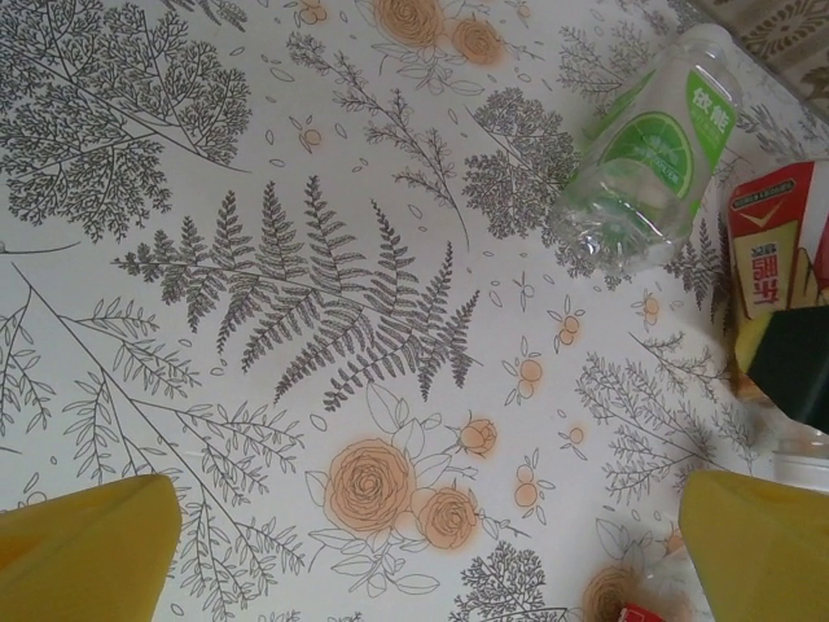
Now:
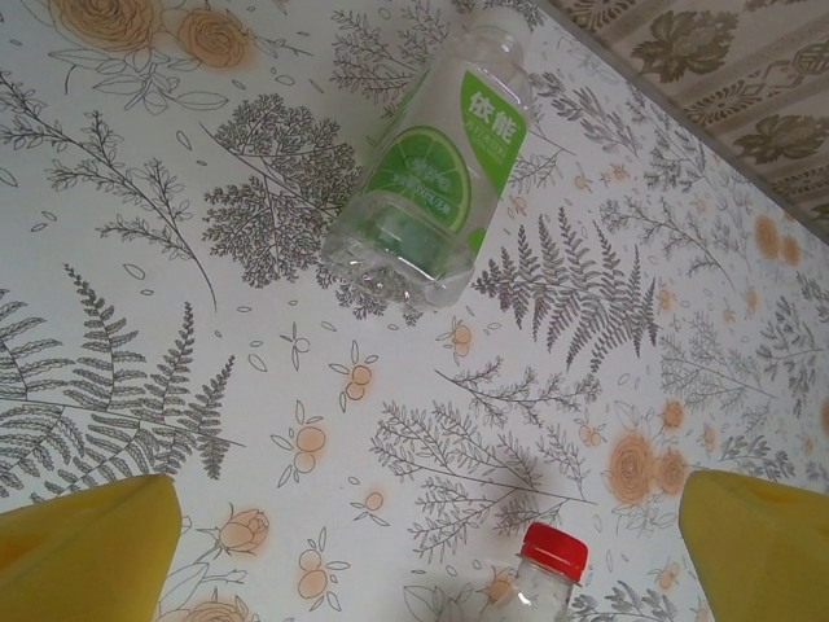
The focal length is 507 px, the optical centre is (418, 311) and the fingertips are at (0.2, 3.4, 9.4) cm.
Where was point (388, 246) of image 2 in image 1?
[628, 203]
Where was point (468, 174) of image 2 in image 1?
[691, 153]
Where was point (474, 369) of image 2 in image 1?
[661, 338]
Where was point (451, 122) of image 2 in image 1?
[679, 110]
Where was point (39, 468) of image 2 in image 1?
[345, 350]
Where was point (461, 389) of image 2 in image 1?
[650, 353]
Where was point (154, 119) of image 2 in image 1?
[434, 99]
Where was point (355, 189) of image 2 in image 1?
[581, 167]
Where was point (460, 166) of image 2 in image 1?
[686, 146]
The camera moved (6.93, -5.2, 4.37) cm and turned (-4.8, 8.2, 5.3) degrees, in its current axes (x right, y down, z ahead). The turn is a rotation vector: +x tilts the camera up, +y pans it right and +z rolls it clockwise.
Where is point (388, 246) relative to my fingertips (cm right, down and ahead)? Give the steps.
Same point in image 1: (628, 203)
Lens distortion: small
Without the rotation = (628, 203) rotated by (4.8, -8.2, -5.3) degrees = (539, 148)
Parallax in x = 539 - 388 = 151 px
Pixels from centre = 539 - 418 = 121 px
Depth = (focal length * move right - pixels from centre * move ahead) / parallax = (507 * 6.93 - 121 * 4.37) / 151 = (3513.51 - 528.77) / 151 = 2984.74 / 151 = 19.8 cm
Right of the camera = (x - centre x) * depth / focal length = (388 - 418) * 19.8 / 507 = -1.2 cm
Down from the camera = (y - centre y) * depth / focal length = (246 - 311) * 19.8 / 507 = -2.5 cm
Offset = (right, down, depth) - fingertips = (-1.2, -2.5, 19.8) - (0.2, 3.4, 9.4) = (-1.4, -5.9, 10.4) cm
Between the fingers? no
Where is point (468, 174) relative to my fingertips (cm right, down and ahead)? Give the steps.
Same point in image 1: (691, 153)
Lens distortion: small
Without the rotation = (691, 153) rotated by (4.8, -8.2, -5.3) degrees = (594, 96)
Parallax in x = 594 - 468 = 126 px
Pixels from centre = 594 - 418 = 176 px
Depth = (focal length * move right - pixels from centre * move ahead) / parallax = (507 * 6.93 - 176 * 4.37) / 126 = (3513.51 - 769.12) / 126 = 2744.39 / 126 = 21.8 cm
Right of the camera = (x - centre x) * depth / focal length = (468 - 418) * 21.8 / 507 = 2.1 cm
Down from the camera = (y - centre y) * depth / focal length = (174 - 311) * 21.8 / 507 = -5.9 cm
Offset = (right, down, depth) - fingertips = (2.1, -5.9, 21.8) - (0.2, 3.4, 9.4) = (1.9, -9.3, 12.4) cm
Between the fingers? no
